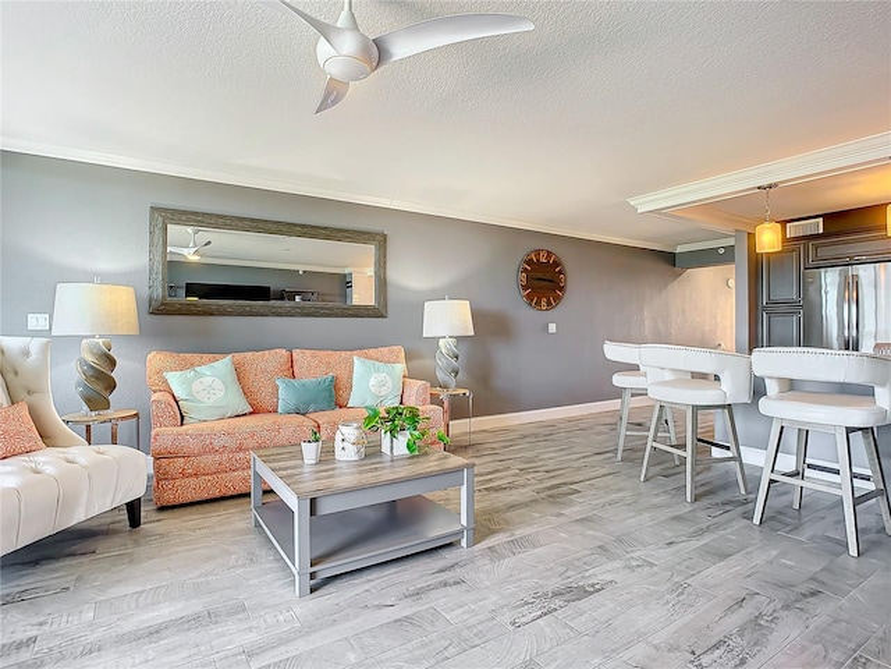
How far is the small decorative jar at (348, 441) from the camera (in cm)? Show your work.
Endpoints: (350, 422), (350, 461)
Actual span ~ 19.6 cm
Span in the image = 461 - 422 = 39 px
Focal length ~ 480 px
Distance from the camera = focal length * actual span / span in the image = 480 * 19.6 / 39 = 241.2 cm
